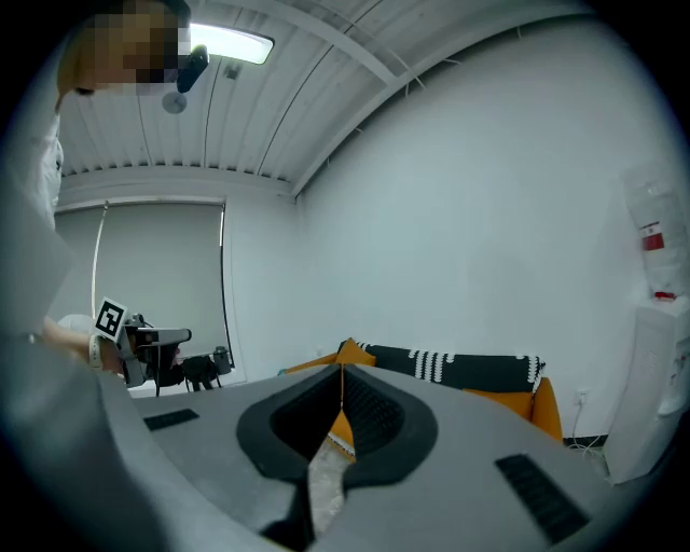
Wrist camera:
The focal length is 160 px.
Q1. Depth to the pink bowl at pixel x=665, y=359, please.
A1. No pink bowl visible

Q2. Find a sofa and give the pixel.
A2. x=475, y=372

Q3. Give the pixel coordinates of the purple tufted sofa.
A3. Not found

